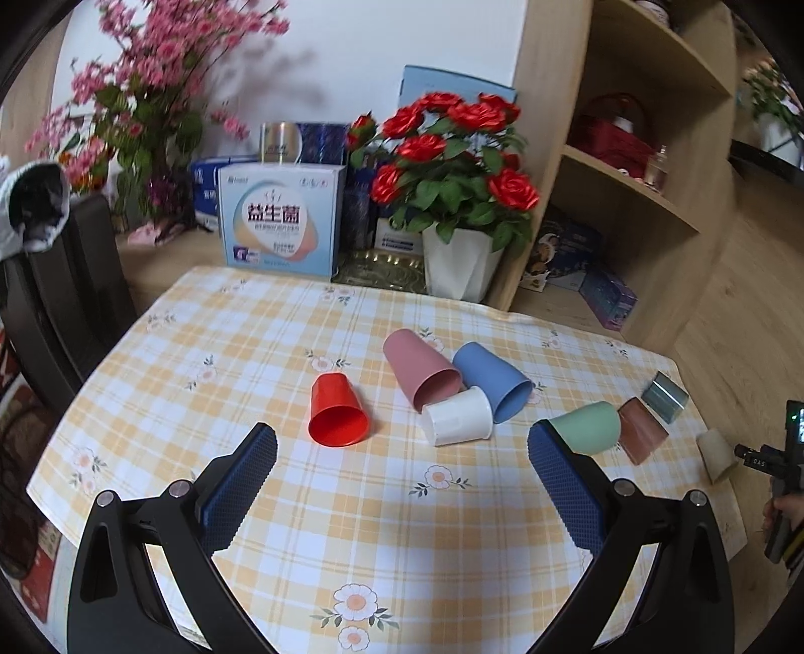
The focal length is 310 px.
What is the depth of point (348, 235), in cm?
73.5
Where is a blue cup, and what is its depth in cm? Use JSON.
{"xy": [506, 389], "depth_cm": 34.8}
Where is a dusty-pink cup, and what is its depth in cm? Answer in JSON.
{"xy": [414, 352], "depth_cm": 38.1}
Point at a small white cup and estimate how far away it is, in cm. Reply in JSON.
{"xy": [462, 418], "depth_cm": 32.4}
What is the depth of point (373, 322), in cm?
51.5
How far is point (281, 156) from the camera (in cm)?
59.3
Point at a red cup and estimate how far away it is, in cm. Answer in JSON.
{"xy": [339, 421], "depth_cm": 34.8}
